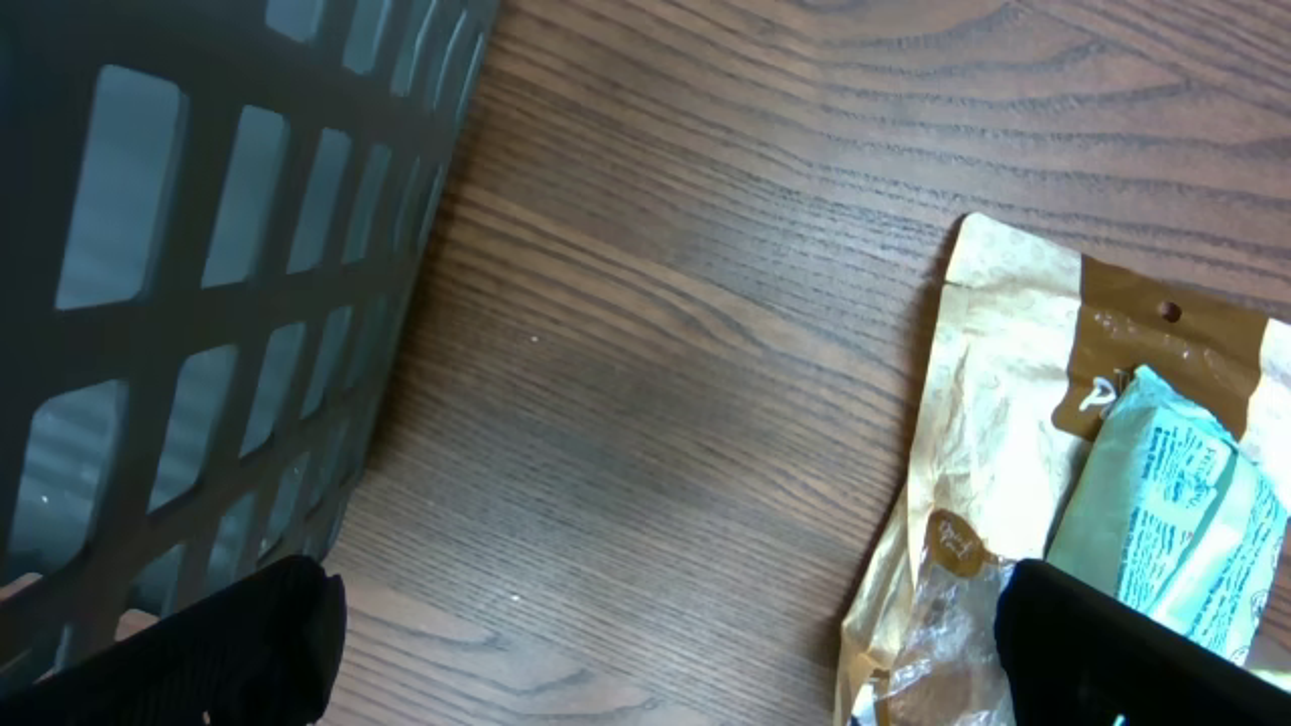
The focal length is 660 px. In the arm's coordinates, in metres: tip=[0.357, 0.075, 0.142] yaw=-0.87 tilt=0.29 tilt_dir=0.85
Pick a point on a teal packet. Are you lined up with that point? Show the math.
Teal packet: pixel (1172, 527)
Going straight down, the gripper lands at: (664, 390)
Error right in the image ≈ 0.152 m
Error up in the image ≈ -0.029 m
Image right, in the arm's axes = (cos(yaw), sin(yaw)) = (cos(-0.87), sin(-0.87)) = (0.645, -0.764)
Image up, in the arm's axes = (-sin(yaw), cos(yaw)) = (0.764, 0.645)
Move = error right × image right + error up × image up = 0.152 × (0.645, -0.764) + (-0.029) × (0.764, 0.645) = (0.076, -0.135) m
Goal = tip + move = (0.357, 0.075) + (0.076, -0.135) = (0.433, -0.060) m
Distance to move = √(0.076² + (-0.135)²) = 0.155 m
Lined up (within 0.02 m)? 0.155 ≥ 0.02, so no
